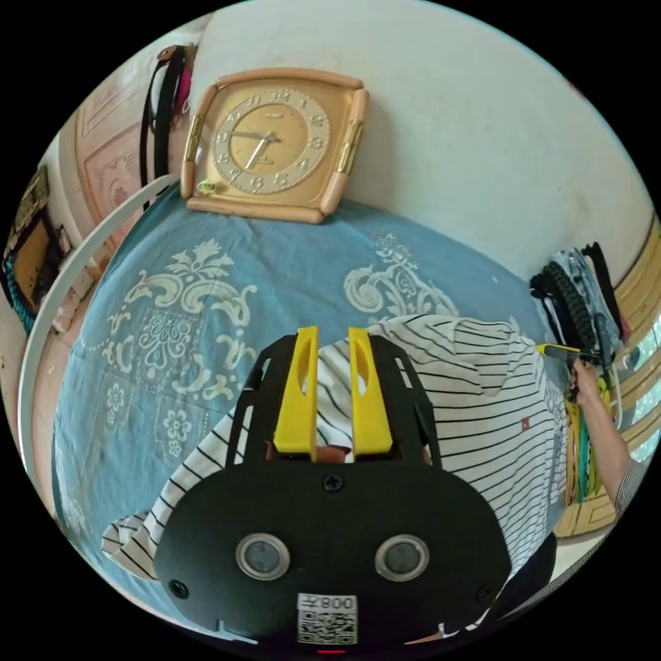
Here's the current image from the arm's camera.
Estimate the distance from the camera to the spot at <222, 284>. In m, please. Around 0.329 m
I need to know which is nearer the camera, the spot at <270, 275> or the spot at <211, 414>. The spot at <211, 414>
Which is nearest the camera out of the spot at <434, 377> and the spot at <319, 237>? The spot at <434, 377>
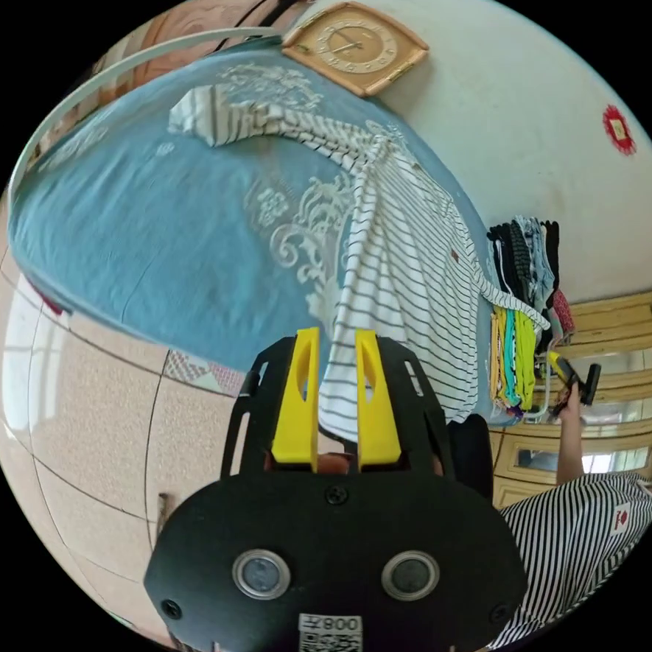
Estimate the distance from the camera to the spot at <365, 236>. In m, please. Around 0.370 m
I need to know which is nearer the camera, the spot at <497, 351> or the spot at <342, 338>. The spot at <342, 338>
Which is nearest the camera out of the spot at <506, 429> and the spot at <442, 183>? The spot at <442, 183>
